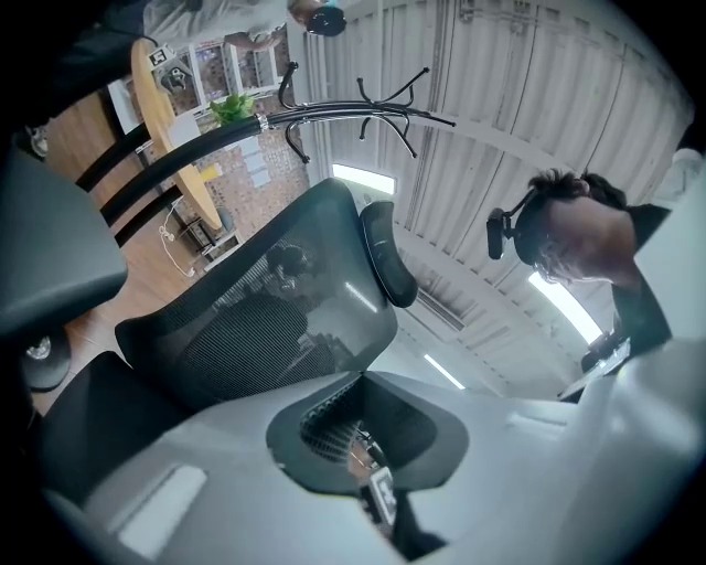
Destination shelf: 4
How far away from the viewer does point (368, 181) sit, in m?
roughly 1.79 metres
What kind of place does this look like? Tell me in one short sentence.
It looks like an indoor workspace with a wood-look floor and a white ribbed ceiling.
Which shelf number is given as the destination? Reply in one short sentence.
The destination is shelf 4.
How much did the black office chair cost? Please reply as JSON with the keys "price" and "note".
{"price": null, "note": "The price can't be told from the photo."}
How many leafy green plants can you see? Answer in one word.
One
